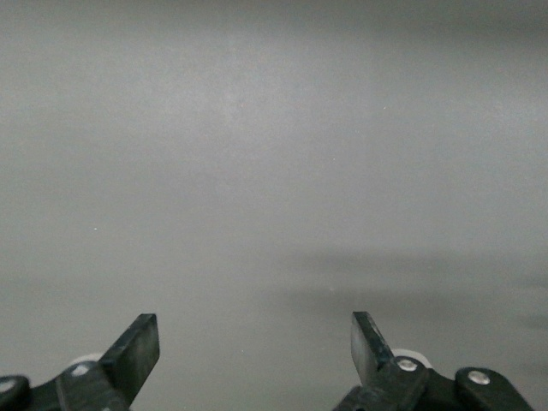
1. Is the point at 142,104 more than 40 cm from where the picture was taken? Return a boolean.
true
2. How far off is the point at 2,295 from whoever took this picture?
roughly 56.9 cm
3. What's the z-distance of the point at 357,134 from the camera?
roughly 50.1 cm
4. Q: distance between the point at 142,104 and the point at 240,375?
roughly 47.3 cm
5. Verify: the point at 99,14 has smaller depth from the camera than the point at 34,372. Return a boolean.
true
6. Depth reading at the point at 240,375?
roughly 56.3 cm
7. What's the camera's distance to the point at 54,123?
roughly 52.6 cm
